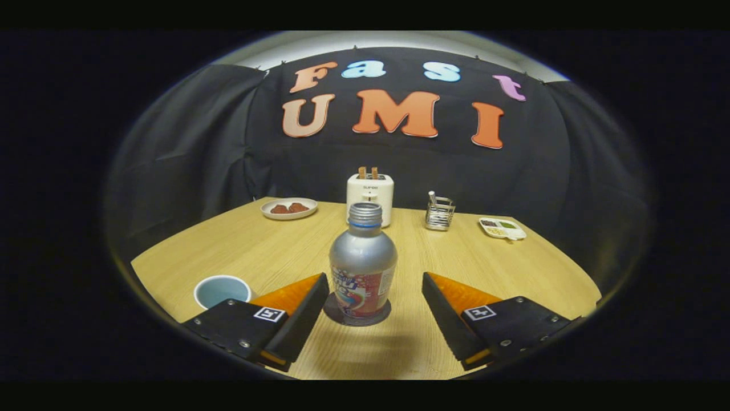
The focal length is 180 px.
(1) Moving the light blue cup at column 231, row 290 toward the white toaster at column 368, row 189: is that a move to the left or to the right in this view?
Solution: right
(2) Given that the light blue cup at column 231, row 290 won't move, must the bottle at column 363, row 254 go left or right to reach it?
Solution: left
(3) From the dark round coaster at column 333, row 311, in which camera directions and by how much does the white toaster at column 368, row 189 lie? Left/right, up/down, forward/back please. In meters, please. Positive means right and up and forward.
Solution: (+0.046, +0.227, +0.336)
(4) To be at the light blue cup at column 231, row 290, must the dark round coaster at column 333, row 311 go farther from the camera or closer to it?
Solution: closer
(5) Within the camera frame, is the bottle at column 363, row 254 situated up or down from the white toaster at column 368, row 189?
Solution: down
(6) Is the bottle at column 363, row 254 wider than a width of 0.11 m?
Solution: No
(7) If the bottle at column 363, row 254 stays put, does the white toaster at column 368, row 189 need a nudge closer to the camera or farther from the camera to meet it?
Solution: closer
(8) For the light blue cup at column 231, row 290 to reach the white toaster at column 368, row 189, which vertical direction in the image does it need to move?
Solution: up
